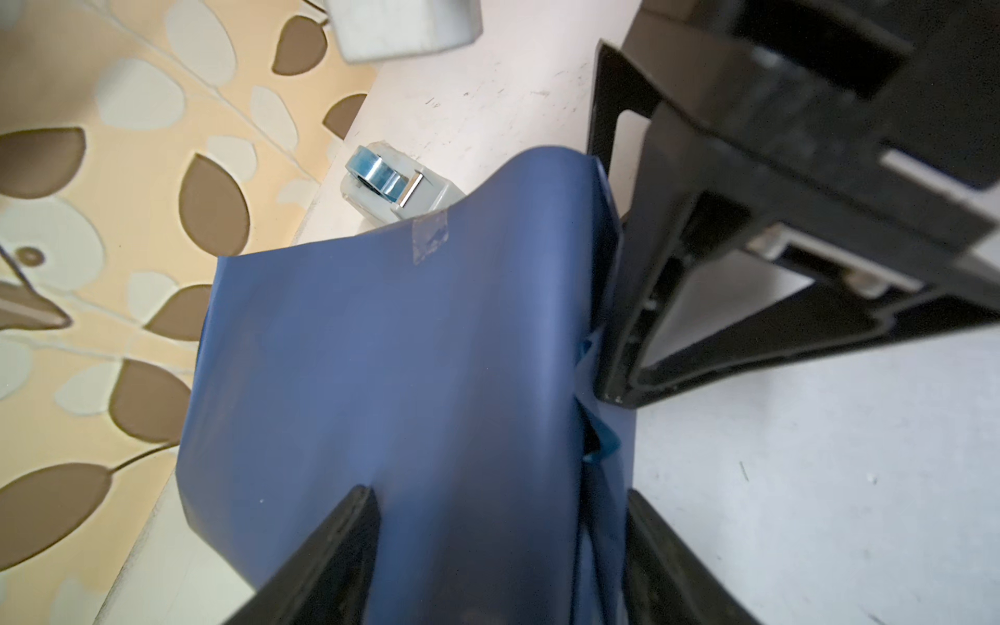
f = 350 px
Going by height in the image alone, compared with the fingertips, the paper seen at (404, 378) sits higher.
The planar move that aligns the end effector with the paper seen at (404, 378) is 30 mm to the left and 19 mm up.
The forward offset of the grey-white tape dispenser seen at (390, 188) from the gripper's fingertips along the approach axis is 213 mm.
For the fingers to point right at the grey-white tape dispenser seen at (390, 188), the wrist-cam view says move up.
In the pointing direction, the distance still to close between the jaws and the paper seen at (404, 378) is 30 mm.
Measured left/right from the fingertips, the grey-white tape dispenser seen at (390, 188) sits 82 mm to the left.
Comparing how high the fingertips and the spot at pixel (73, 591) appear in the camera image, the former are higher.
